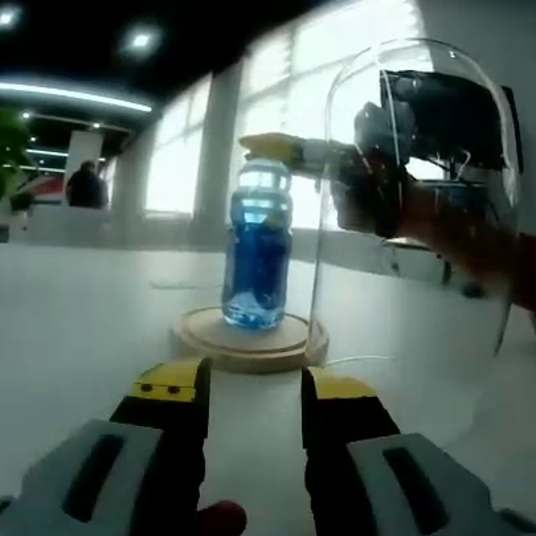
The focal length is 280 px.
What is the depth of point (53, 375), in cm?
15.8
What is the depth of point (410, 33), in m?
1.124
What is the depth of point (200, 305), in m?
0.457
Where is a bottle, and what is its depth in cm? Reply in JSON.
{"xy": [262, 204], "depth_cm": 28.0}
